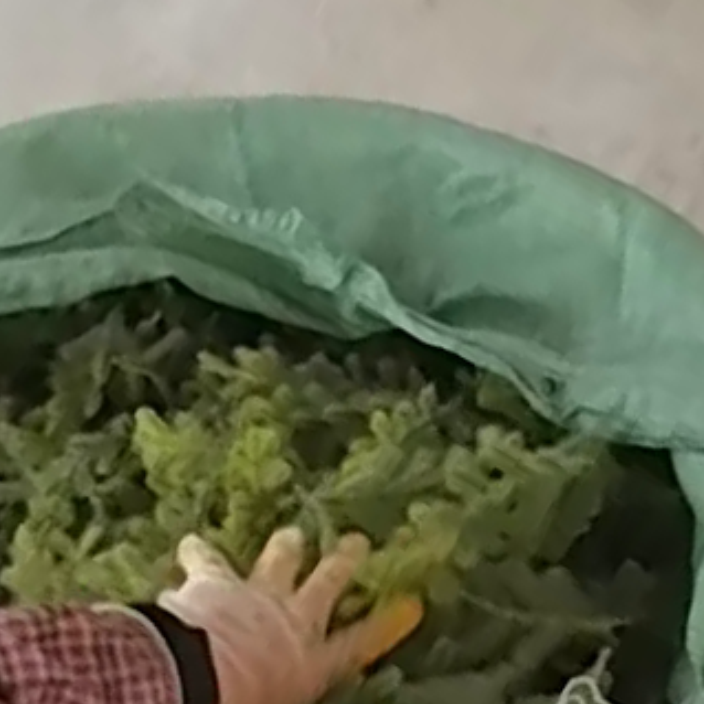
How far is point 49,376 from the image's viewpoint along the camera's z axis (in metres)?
0.90

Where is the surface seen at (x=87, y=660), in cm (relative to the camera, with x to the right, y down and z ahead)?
(-9.7, 11.3, 47.9)

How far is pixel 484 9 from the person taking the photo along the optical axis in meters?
1.83

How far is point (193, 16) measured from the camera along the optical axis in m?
1.89

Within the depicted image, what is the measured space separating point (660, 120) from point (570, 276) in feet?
2.91

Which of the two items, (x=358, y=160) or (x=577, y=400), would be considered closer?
(x=577, y=400)

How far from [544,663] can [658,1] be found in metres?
1.40

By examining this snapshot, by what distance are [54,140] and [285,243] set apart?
0.21 m

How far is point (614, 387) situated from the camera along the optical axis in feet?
2.46

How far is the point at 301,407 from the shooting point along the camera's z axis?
0.81 meters

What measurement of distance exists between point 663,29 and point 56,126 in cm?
110.8

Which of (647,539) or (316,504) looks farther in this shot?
(647,539)

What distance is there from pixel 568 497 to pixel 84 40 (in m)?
1.33

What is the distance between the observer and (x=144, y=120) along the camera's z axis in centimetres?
98.1

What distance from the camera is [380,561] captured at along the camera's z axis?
64.1 cm

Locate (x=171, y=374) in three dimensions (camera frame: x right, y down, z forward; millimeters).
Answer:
(-120, 16, 889)

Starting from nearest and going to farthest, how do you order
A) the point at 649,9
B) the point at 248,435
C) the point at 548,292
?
the point at 248,435 → the point at 548,292 → the point at 649,9

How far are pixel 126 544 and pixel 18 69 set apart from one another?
3.913 feet

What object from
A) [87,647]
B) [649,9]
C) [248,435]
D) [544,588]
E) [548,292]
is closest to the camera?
[87,647]

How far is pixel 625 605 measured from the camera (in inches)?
27.88

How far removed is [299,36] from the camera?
1.85m

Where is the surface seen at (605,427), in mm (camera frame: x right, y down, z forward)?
(142, 42, 731)

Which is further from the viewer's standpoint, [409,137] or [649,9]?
[649,9]
